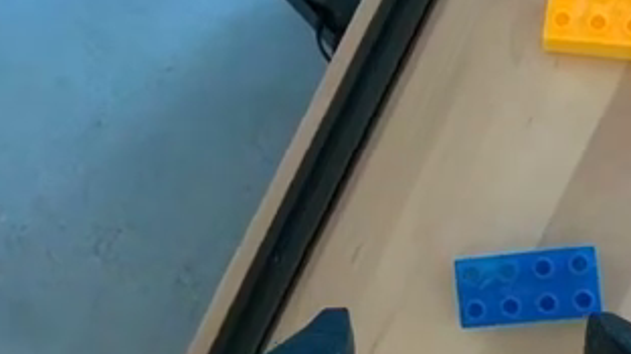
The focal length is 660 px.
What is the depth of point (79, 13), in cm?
132.6
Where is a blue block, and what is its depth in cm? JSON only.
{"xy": [528, 286], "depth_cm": 29.7}
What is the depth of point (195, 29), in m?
1.27
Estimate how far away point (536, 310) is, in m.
0.29
